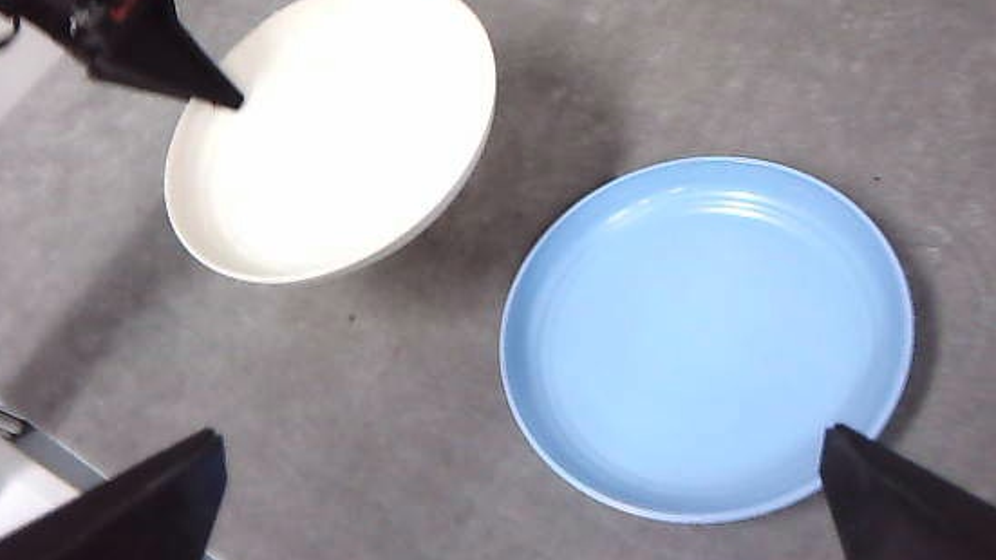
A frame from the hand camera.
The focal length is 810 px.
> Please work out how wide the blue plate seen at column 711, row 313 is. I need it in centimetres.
19.7 cm wide.
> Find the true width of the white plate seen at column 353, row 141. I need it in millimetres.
I'd say 189 mm.
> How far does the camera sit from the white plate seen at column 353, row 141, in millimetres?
454 mm from the camera.
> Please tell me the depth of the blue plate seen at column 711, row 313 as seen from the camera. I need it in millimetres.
About 422 mm.
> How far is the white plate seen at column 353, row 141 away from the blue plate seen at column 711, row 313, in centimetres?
Close to 21.6 cm.
